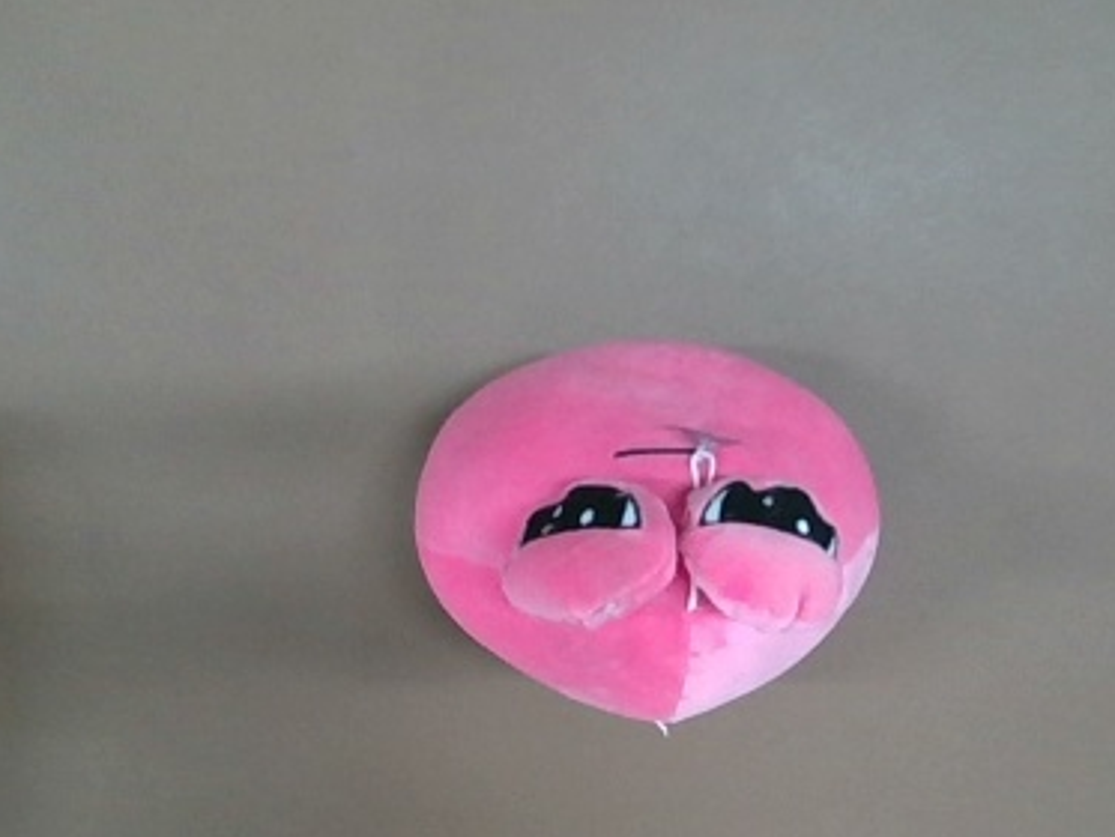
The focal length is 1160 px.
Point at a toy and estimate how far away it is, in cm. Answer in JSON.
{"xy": [650, 515], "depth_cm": 38.0}
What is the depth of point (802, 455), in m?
0.439
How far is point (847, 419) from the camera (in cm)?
54.3
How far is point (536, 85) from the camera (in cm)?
51.7
